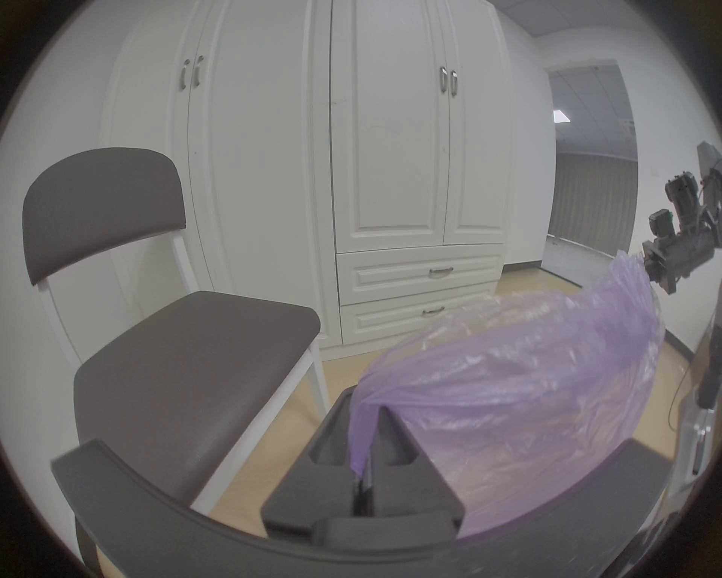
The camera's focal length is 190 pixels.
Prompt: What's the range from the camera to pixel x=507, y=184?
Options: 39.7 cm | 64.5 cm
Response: 64.5 cm

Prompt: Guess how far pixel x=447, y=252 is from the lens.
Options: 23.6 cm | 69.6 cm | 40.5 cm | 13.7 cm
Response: 69.6 cm

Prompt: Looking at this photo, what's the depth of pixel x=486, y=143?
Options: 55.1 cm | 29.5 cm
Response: 55.1 cm

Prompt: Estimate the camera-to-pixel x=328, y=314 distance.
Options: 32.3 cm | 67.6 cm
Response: 67.6 cm

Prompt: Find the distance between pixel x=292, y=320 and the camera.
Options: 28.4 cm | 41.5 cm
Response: 28.4 cm

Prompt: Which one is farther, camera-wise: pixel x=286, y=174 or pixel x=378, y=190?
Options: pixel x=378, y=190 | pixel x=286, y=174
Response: pixel x=378, y=190

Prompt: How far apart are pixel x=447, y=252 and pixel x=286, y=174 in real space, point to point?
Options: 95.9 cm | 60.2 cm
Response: 60.2 cm

